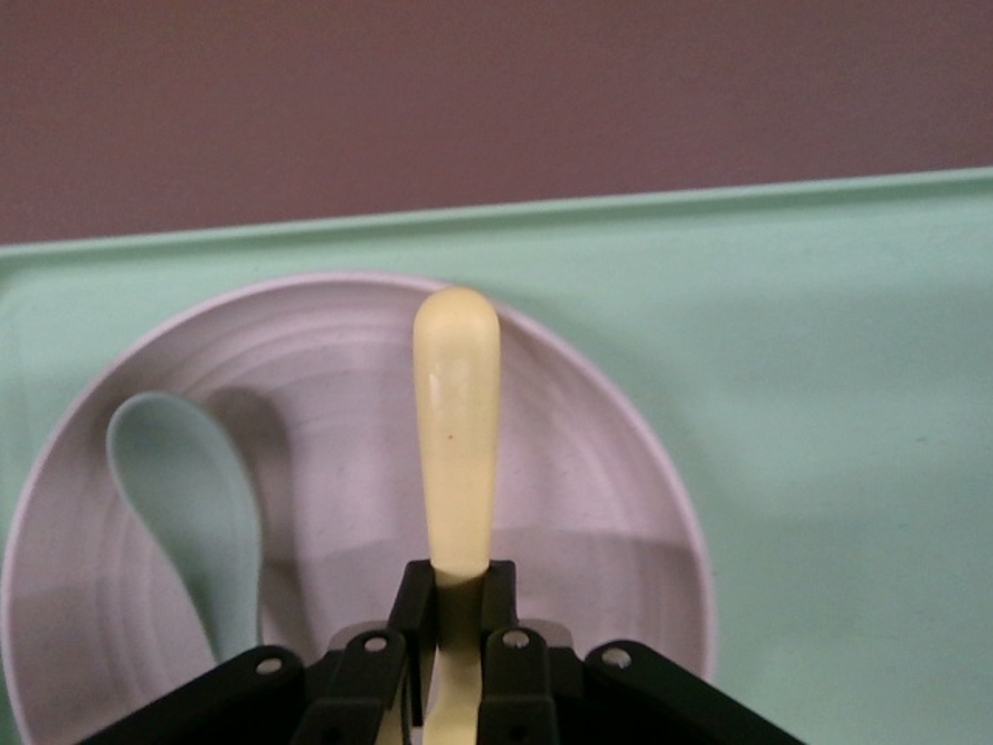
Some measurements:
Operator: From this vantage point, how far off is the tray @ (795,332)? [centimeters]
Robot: Close to 18.0cm.
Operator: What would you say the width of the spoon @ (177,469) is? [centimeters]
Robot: 3.1cm, roughly.
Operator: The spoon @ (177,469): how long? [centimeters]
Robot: Somewhere around 7.0cm.
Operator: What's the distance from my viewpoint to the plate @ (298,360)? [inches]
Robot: Estimated at 7.1in.
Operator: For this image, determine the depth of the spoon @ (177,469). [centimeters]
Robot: Estimated at 17.1cm.
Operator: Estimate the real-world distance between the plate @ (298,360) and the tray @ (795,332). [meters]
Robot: That's roughly 0.150m.
